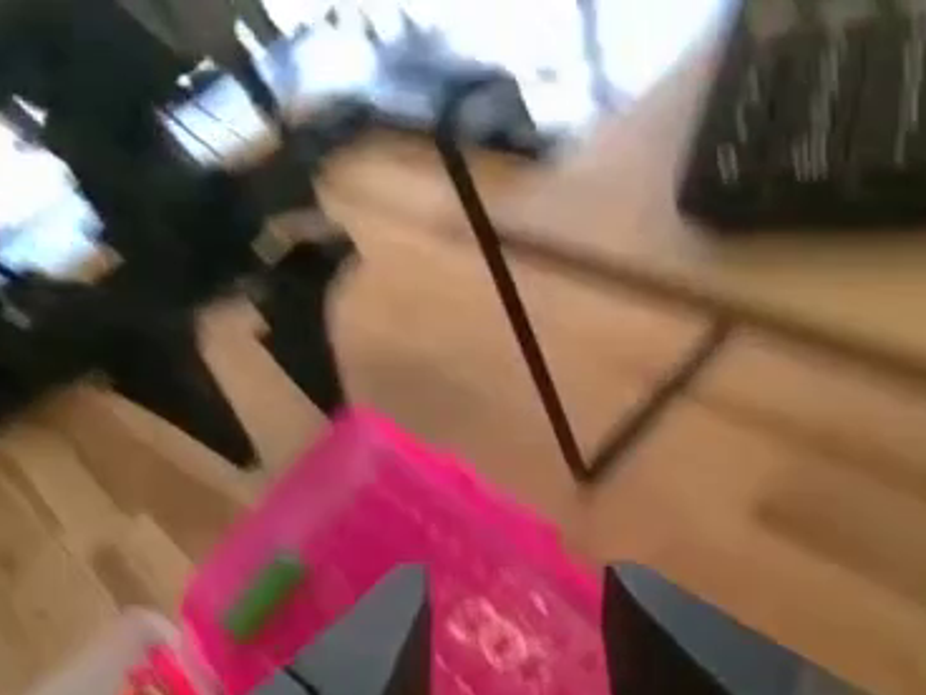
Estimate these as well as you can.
- Say whether the tiny green eraser seen at [280, 575] is less than 600 mm from the pincer tips.
- Yes
